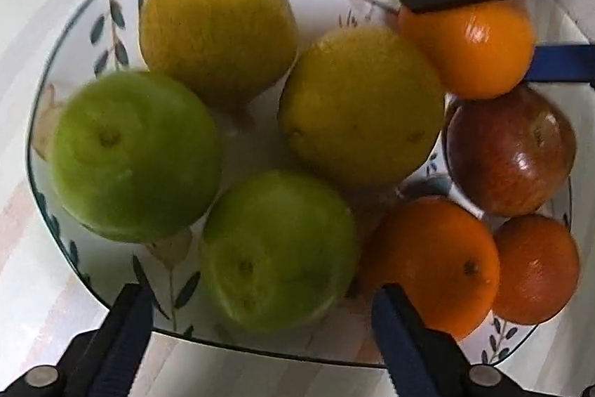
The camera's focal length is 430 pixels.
Prompt: If you numbered the small round fruit at <137, 145> and the green apple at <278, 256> from left to right, which would get number 1: the small round fruit at <137, 145> or the green apple?
Response: the small round fruit

Prompt: If I tell a helper to swap the green apple with the small round fruit at <137, 145>, in which direction would they carry the green apple across the image, left or right?
Response: left

